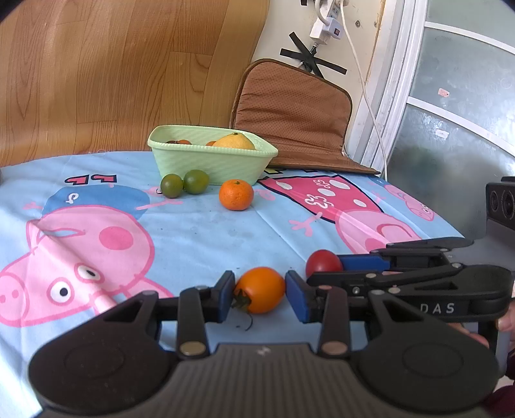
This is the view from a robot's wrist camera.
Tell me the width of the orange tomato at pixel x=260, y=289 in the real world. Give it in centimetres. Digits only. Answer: 3.0
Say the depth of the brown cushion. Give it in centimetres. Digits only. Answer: 57.1
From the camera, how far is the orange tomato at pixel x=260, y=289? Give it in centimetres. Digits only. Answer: 14.3
